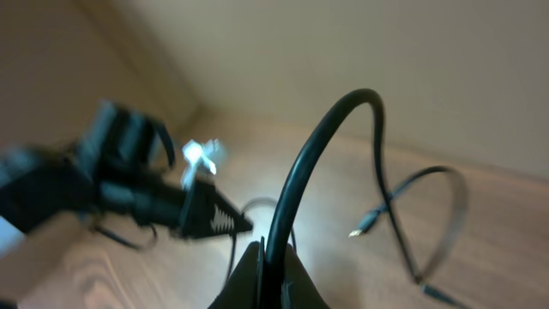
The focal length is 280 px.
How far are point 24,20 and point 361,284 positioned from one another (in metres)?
0.883

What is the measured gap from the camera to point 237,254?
581mm

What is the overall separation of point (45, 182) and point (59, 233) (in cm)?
69.5

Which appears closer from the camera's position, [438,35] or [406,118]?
[438,35]

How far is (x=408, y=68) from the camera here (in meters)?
0.431

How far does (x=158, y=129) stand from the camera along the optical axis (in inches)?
12.80

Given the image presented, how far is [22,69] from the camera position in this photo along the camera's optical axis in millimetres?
634

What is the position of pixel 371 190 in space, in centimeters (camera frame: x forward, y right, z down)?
(55.5, 20.0, 7.4)

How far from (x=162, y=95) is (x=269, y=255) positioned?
0.919 meters

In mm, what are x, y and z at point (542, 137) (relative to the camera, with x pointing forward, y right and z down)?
(393, 386, -23)

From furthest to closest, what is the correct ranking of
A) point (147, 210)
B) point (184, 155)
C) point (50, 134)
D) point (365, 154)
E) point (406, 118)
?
1. point (184, 155)
2. point (50, 134)
3. point (365, 154)
4. point (406, 118)
5. point (147, 210)

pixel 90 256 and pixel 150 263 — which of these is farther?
pixel 90 256

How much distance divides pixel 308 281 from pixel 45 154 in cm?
29.9

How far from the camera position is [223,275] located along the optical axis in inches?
22.13

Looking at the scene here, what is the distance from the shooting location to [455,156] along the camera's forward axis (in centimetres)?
51.7

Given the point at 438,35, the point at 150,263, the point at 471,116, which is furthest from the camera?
the point at 150,263

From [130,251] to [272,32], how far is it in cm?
62.4

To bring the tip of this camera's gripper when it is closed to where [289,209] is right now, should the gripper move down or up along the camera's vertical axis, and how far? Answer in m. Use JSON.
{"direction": "up", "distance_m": 0.018}

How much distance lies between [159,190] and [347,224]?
36.2 centimetres

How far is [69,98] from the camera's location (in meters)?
0.713

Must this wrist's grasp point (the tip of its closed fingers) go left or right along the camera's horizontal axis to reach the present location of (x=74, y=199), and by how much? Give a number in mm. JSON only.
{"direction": "left", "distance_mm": 188}

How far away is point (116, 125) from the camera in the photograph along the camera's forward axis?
294mm

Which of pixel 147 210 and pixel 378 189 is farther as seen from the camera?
pixel 378 189

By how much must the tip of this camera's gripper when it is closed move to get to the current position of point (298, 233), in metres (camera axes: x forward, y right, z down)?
(0.465, 0.053, 0.124)

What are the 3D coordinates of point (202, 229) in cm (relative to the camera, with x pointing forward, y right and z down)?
(32.9, -8.3, 9.0)

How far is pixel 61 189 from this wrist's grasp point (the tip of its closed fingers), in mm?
250

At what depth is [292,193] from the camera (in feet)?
0.272
